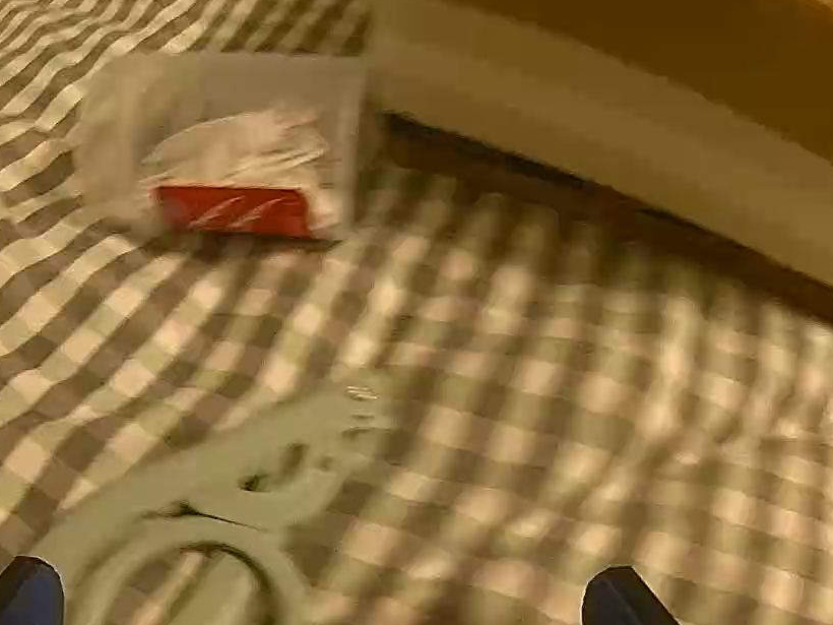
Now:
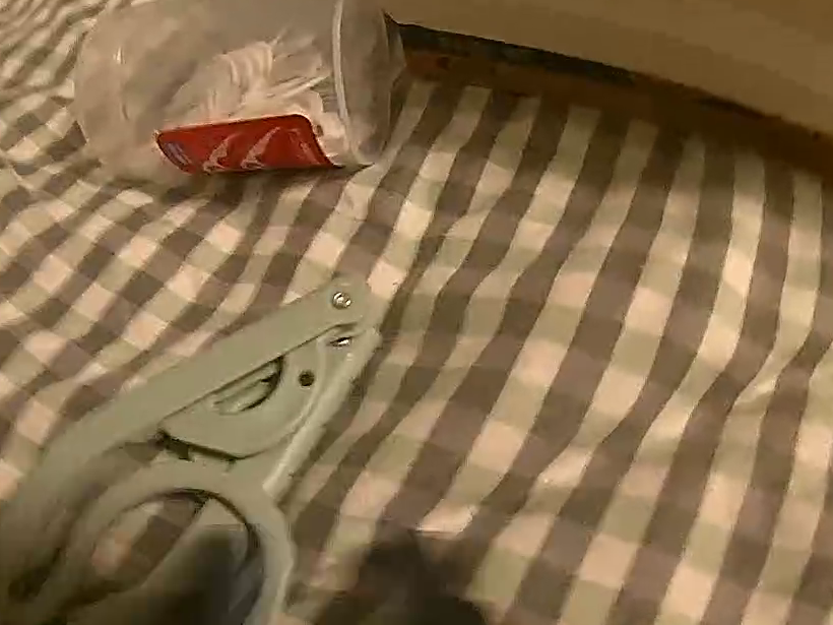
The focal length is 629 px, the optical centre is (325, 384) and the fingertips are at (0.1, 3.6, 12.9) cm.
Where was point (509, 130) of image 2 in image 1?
[473, 220]
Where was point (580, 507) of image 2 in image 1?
[542, 555]
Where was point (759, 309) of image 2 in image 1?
[686, 393]
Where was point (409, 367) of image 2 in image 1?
[389, 430]
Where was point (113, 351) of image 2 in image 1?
[101, 396]
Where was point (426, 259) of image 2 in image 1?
[400, 335]
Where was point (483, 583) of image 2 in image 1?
[465, 617]
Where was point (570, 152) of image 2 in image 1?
[530, 248]
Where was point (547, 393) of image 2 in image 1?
[514, 460]
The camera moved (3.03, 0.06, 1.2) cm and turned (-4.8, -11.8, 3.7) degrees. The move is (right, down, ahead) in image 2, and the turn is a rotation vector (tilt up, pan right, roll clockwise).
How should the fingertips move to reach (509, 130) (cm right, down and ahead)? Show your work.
Same point in image 1: (473, 220)
Lens distortion: too large to triangulate
Depth: about 17.0 cm
Right of the camera: about 5.5 cm
Down from the camera: about -7.5 cm
From the fingertips = (right, down, depth) - fingertips = (5.5, -7.5, 17.0) - (0.1, 3.6, 12.9) = (5.4, -11.1, 4.1) cm
Between the fingers? no
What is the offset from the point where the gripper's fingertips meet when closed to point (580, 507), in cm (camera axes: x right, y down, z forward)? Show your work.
Same point in image 1: (542, 555)
Lens distortion: significant, but it mostly cancels in the depth
Without the rotation = (542, 555) rotated by (4.8, 11.8, -3.7) degrees = (705, 494)
Parallax in x = 705 - 580 = 125 px
Pixels from centre = 705 - 325 = 380 px
Depth = (focal length * move right - pixels from centre * move ahead) / parallax = (629 * 3.03 - 380 * 1.2) / 125 = (1905.87 - 456) / 125 = 1449.87 / 125 = 11.6 cm
Right of the camera: about 5.1 cm
Down from the camera: about 2.4 cm
From the fingertips = (right, down, depth) - fingertips = (5.1, 2.4, 11.6) - (0.1, 3.6, 12.9) = (5.0, -1.2, -1.3) cm
Between the fingers? maybe
